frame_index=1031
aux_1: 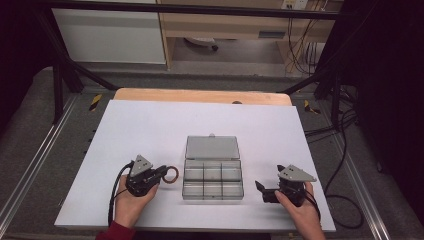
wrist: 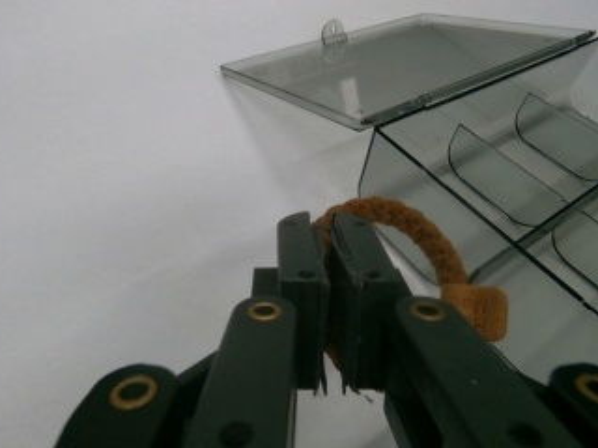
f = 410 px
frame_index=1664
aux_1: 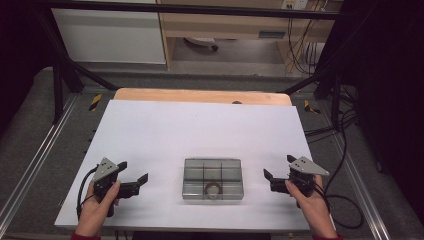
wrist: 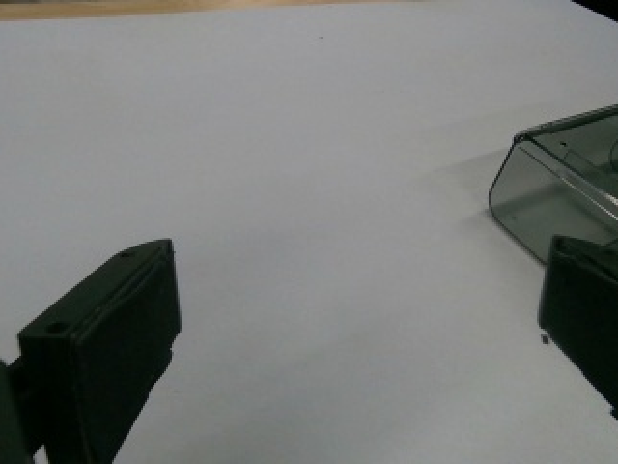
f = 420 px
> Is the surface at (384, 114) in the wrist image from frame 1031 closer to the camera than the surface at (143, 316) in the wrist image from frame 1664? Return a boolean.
False
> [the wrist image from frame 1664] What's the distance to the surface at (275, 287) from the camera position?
0.184 m.
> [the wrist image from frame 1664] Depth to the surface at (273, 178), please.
0.234 m.
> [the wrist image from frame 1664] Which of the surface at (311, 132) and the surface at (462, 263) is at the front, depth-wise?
The surface at (462, 263).
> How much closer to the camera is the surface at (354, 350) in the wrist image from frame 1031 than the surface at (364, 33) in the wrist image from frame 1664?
0.318 m.
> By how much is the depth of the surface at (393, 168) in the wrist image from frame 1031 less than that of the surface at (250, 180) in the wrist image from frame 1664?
0.075 m.
